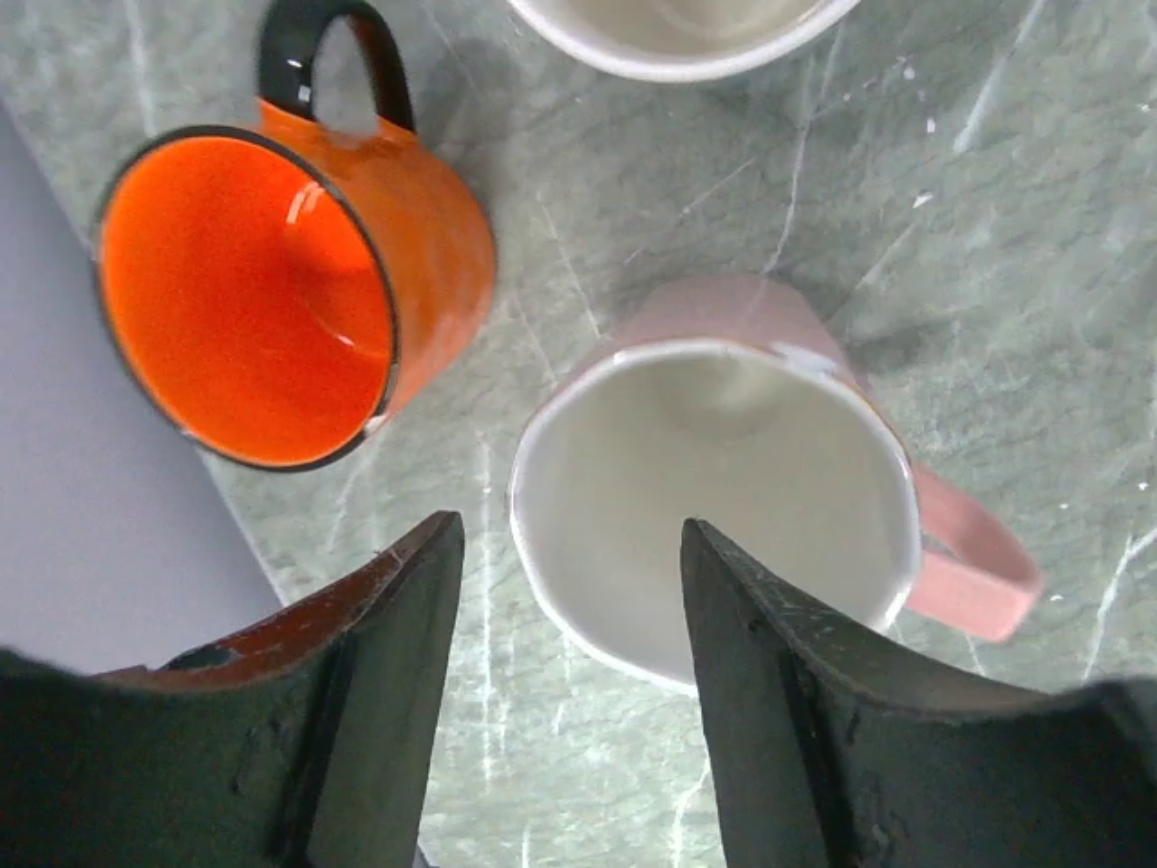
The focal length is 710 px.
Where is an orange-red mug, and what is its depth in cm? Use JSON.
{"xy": [295, 270], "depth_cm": 25.0}
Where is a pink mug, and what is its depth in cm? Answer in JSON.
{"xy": [720, 411], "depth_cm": 25.1}
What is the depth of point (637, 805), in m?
0.341
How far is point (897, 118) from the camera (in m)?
0.204
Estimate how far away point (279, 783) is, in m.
0.066
